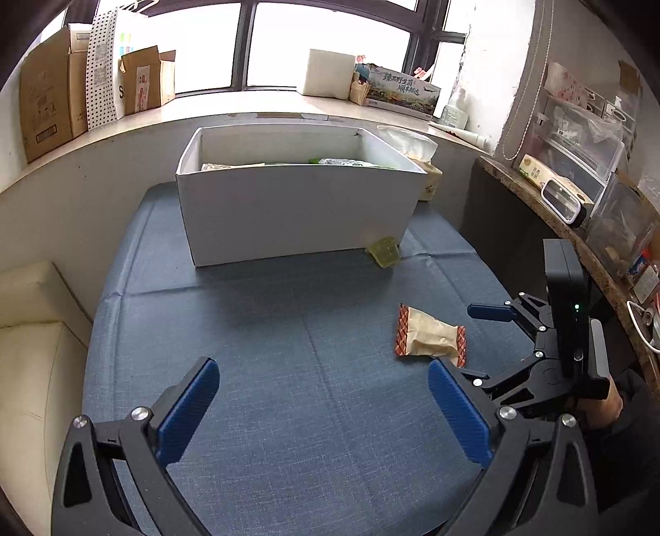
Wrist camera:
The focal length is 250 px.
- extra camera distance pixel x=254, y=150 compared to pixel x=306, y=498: 23 centimetres
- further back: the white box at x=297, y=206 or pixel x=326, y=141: pixel x=326, y=141
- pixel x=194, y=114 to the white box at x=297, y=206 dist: 35 centimetres
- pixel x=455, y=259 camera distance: 37 centimetres
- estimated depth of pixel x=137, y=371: 18 centimetres
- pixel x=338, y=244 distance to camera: 32 centimetres
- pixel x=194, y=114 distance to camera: 36 centimetres
